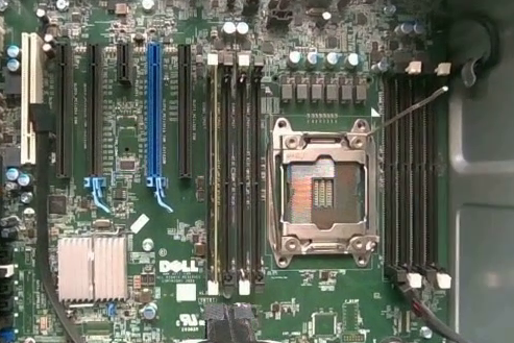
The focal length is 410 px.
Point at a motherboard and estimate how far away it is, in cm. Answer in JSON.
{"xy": [228, 166], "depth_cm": 28.2}
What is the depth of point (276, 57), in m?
0.287
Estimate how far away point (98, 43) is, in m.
0.282
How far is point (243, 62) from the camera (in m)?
0.266
